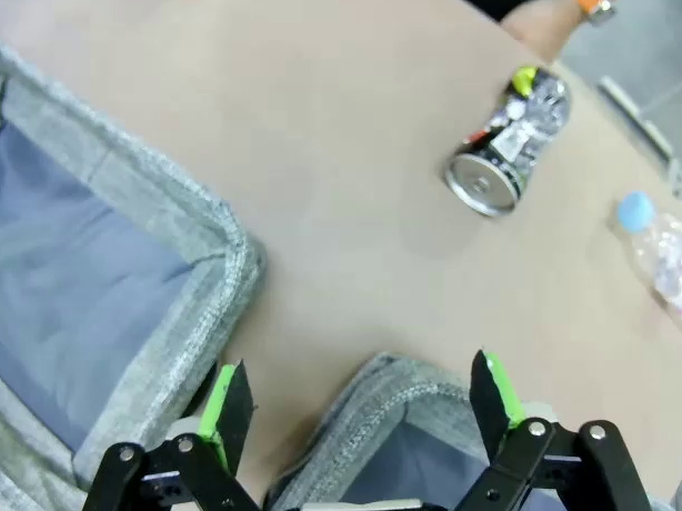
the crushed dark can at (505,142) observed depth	9.3 inches
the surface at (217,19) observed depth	10.7 inches
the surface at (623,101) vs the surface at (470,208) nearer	the surface at (470,208)
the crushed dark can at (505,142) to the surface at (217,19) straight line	9.2 inches
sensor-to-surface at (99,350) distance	8.8 inches
